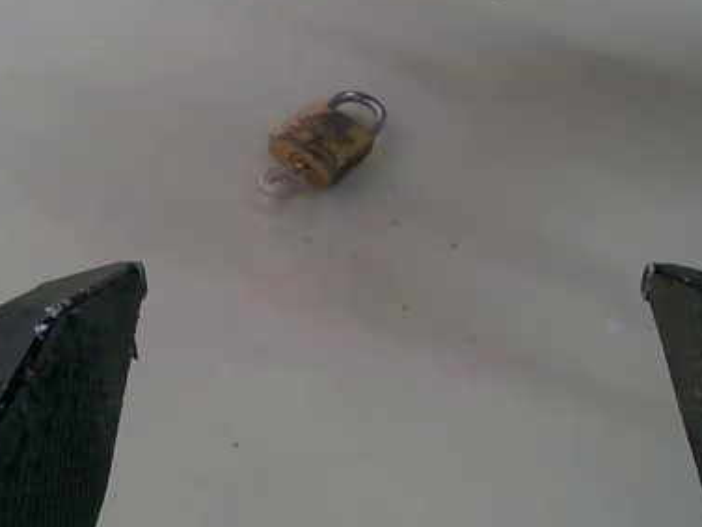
Which is farther away in this picture, pixel 405,75 or pixel 453,213?
A. pixel 405,75
B. pixel 453,213

A

Which is farther away in this picture, pixel 580,54 or the small silvery key seen at 276,177?
A. the small silvery key seen at 276,177
B. pixel 580,54

B

Which is farther away in this picture, pixel 192,174 or pixel 270,354?
A. pixel 270,354
B. pixel 192,174

B

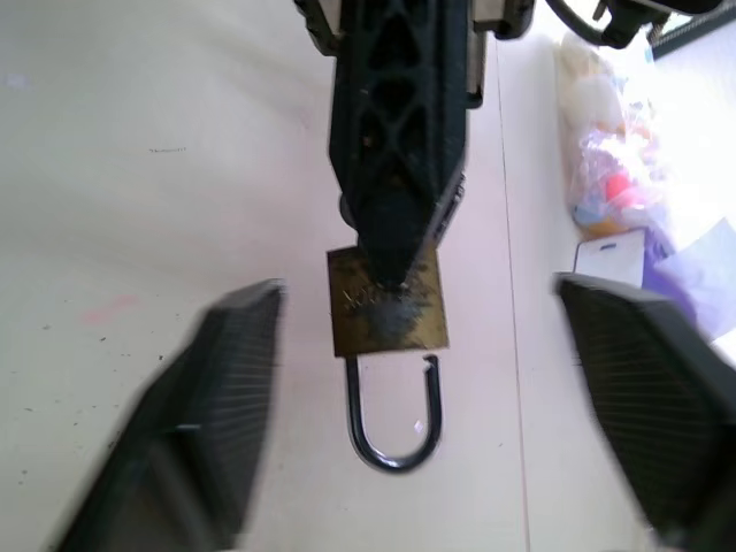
Which is farther away in this picture, pixel 160,250 or pixel 611,300?
A. pixel 160,250
B. pixel 611,300

A

Which is farther away in this picture, the brass padlock seen at 388,301 or pixel 271,125?
A. pixel 271,125
B. the brass padlock seen at 388,301

A

Which is farther away in this picture, pixel 239,313 or pixel 513,254?
A. pixel 239,313
B. pixel 513,254

B

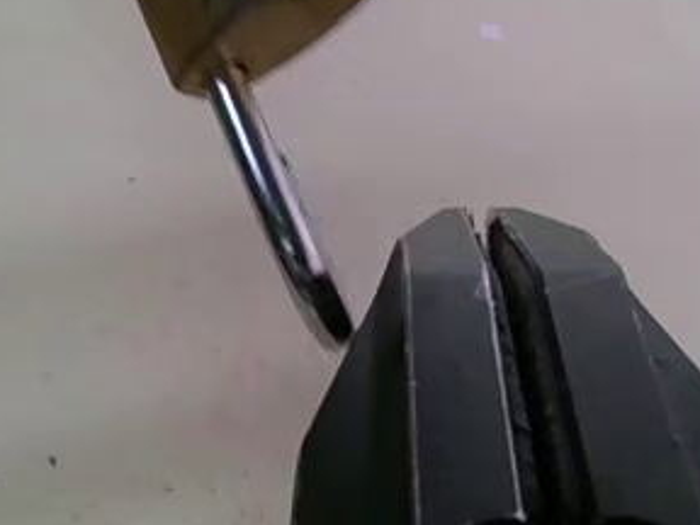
Which is farther away in this picture, the thin silvery key seen at 280,202 or pixel 594,443?
A. the thin silvery key seen at 280,202
B. pixel 594,443

A

Which is farther away in this picture, pixel 83,302 or pixel 433,419?
A. pixel 83,302
B. pixel 433,419

A

Which is farther away in this picture, pixel 278,35 or pixel 178,377?
A. pixel 278,35
B. pixel 178,377

B

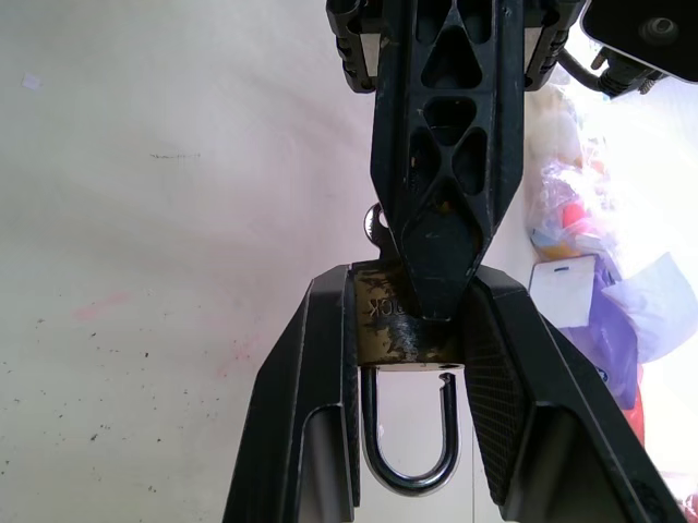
Which is farther away in this picture, the brass padlock seen at 387,328 or pixel 35,252?
A. the brass padlock seen at 387,328
B. pixel 35,252

B

Which is farther away in this picture, pixel 388,280 or pixel 117,215?
A. pixel 117,215
B. pixel 388,280

A

Which is farther away in this picture, pixel 381,349 or pixel 91,337?
A. pixel 381,349
B. pixel 91,337

B

